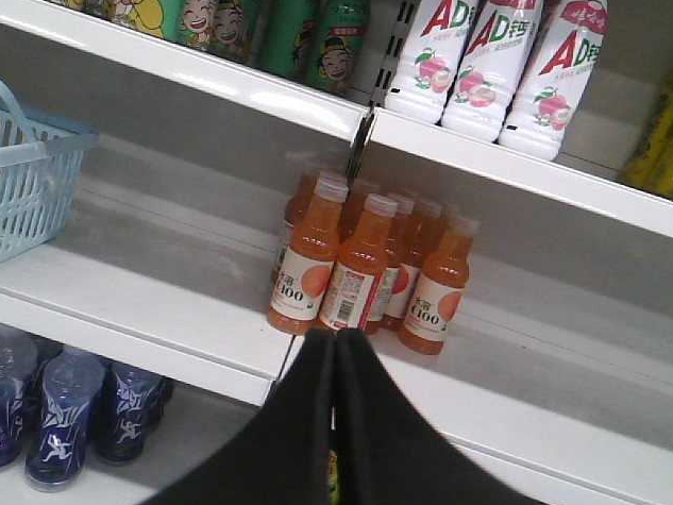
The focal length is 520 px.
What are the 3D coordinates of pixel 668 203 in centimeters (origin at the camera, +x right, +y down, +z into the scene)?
(29.1, -4.3, 46.5)

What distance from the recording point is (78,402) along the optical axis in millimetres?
668

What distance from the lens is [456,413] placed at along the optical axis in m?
0.614

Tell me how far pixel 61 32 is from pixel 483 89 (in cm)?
40.2

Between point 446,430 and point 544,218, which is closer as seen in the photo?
point 446,430

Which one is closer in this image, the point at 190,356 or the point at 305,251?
the point at 190,356

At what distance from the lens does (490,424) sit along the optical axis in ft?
2.015

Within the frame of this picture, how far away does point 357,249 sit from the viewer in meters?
0.640

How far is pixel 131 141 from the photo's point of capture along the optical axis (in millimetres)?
851

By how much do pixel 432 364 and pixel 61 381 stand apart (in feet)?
1.543

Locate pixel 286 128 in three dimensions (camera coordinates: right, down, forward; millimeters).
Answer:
(-79, -196, 821)

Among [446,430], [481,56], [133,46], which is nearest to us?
[133,46]

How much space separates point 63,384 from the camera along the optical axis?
2.165 ft

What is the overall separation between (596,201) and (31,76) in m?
0.835

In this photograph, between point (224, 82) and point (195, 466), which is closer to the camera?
point (224, 82)

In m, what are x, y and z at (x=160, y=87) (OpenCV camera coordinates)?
(-0.276, -0.259, 0.821)

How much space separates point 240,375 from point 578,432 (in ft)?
1.393

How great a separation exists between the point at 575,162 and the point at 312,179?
1.324 feet

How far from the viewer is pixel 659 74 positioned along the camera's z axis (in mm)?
749

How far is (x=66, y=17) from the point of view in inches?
18.21

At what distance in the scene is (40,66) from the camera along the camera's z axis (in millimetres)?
827

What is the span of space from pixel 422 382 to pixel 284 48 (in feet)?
1.603

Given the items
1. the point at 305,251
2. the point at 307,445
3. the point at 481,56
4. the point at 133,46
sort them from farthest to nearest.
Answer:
the point at 305,251, the point at 481,56, the point at 133,46, the point at 307,445
